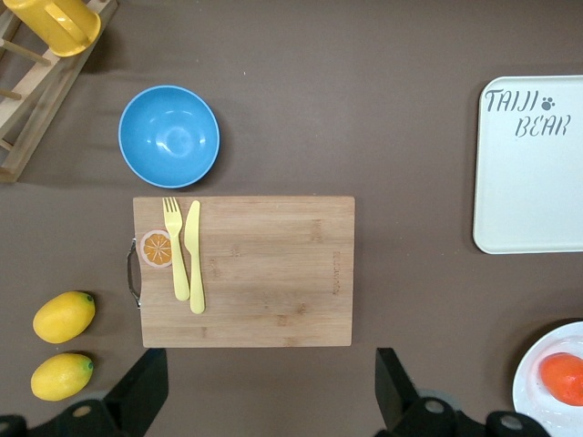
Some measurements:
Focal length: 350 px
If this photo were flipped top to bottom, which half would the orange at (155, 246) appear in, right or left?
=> Left
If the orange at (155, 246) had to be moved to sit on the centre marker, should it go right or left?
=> Right
